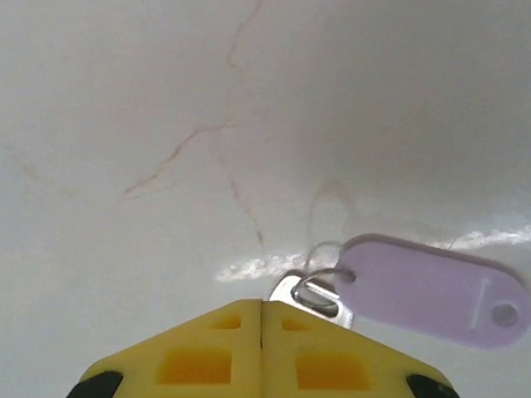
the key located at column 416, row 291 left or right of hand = Right
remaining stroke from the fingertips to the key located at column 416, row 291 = 1.0 inches
